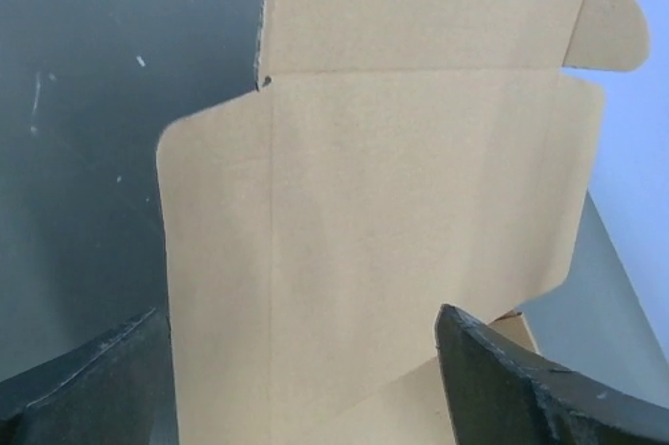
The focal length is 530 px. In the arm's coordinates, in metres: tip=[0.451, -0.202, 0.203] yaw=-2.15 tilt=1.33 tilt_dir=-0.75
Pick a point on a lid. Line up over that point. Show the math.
Lid: pixel (397, 200)
Going straight down, the gripper lands at: (203, 361)
Gap right in the picture ≈ 0.093 m
Gap up in the picture ≈ 0.090 m
Picture right, in the arm's axes = (cos(yaw), sin(yaw)) = (cos(-2.15), sin(-2.15)) = (-0.547, -0.837)
Picture up, in the arm's axes = (-sin(yaw), cos(yaw)) = (0.837, -0.547)
Move = gap right · picture right + gap up · picture up = 0.093 · (-0.547, -0.837) + 0.090 · (0.837, -0.547) = (0.024, -0.127) m
Goal = tip + move = (0.451, -0.202) + (0.024, -0.127) = (0.475, -0.329) m
Distance to move = √(0.024² + (-0.127)²) = 0.129 m
Lined up already (within 0.02 m)? 0.129 ≥ 0.02, so no
